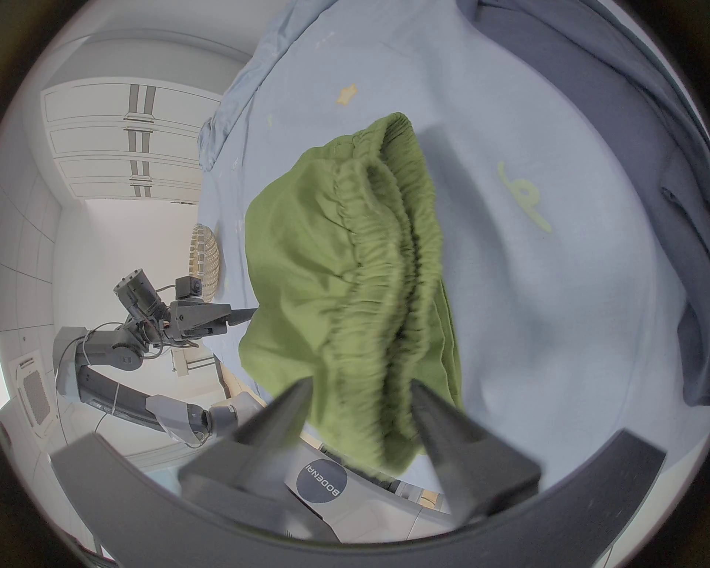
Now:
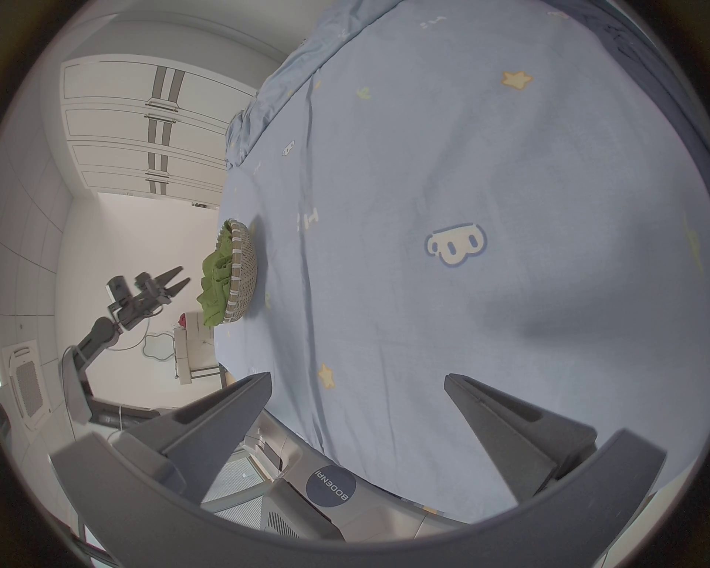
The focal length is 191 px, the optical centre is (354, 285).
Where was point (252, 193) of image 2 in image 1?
[216, 200]
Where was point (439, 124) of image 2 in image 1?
[295, 152]
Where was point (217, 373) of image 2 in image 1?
[212, 363]
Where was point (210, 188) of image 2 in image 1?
[191, 187]
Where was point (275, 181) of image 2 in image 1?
[227, 191]
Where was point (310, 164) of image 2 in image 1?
[243, 181]
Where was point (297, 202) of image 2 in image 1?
[236, 211]
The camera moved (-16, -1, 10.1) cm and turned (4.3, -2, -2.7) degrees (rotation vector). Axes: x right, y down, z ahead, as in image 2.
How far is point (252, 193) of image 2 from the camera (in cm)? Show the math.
Match in image 1: (216, 200)
Lens distortion: too large to triangulate
Estimated depth ≈ 50.9 cm
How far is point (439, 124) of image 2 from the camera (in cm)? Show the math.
Match in image 1: (295, 152)
Lens distortion: too large to triangulate
Estimated depth ≈ 15.5 cm
